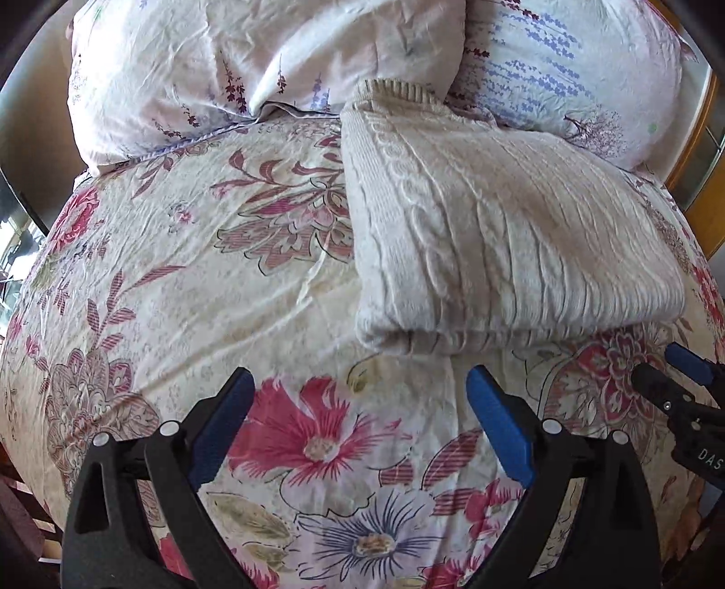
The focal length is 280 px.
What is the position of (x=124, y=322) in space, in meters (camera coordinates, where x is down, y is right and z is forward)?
(0.018, -0.158, 0.135)

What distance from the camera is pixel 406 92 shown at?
8.25 inches

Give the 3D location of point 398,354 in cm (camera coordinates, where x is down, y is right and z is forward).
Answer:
(2.6, 1.7, 11.9)

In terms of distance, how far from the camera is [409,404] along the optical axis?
11.4cm

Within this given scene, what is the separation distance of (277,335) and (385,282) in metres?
0.064

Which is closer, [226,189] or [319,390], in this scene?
[319,390]

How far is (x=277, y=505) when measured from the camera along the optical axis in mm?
91

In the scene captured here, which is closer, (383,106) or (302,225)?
(302,225)

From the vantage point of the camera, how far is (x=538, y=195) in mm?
121

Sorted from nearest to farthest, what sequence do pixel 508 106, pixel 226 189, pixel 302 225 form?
pixel 302 225
pixel 226 189
pixel 508 106

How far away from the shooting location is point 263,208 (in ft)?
0.608

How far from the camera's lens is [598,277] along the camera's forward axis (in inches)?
4.14

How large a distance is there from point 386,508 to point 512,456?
2.31 inches

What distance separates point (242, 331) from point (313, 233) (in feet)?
0.243

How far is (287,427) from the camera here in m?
0.110

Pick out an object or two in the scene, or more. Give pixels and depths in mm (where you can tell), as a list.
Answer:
- folded sweater (507,253): 101 mm
- pillows (253,59)

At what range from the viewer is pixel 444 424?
0.356ft

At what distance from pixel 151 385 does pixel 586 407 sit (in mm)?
241
